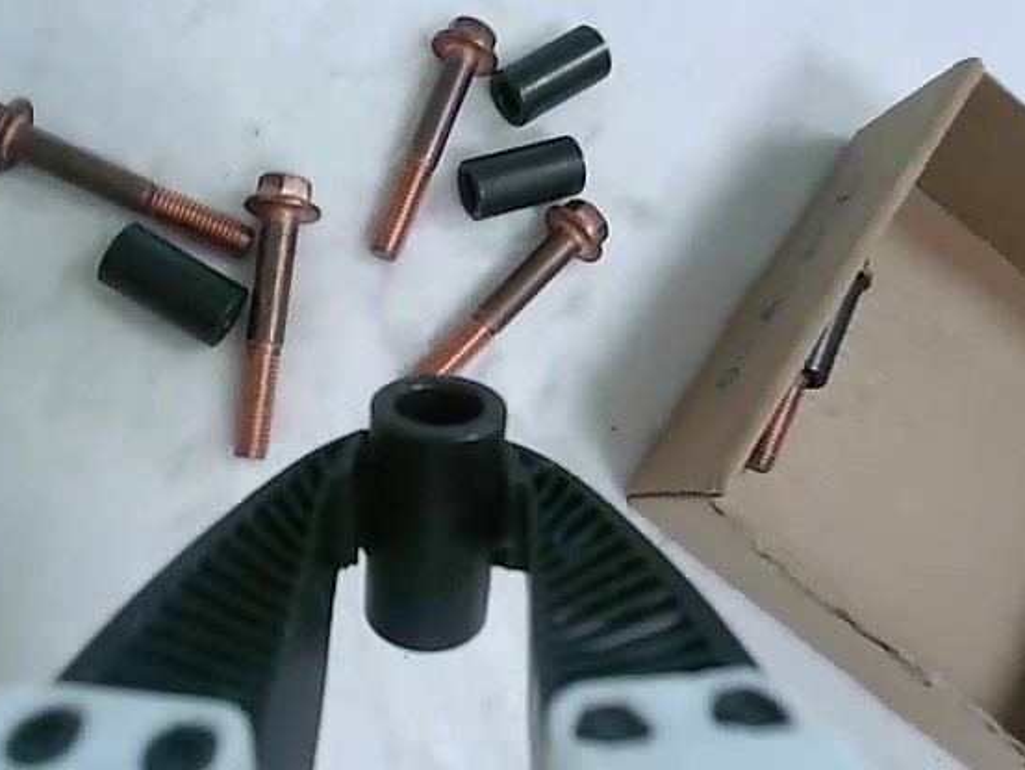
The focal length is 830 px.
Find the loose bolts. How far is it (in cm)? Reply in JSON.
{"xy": [269, 297], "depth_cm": 22.2}
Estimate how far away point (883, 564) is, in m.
0.25
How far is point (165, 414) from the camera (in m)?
0.22
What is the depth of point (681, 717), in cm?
7.5
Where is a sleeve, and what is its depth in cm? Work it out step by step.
Location: (434, 520)
Opposite edges: (431, 375), (431, 650)
Apparent size = 650 − 375 = 275 px
Physical size ≈ 4.2 cm
Depth = focal length × physical size / apparent size = 830 × 4.2 / 275 = 12.7 cm
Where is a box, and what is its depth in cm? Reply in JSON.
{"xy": [777, 366], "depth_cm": 20.5}
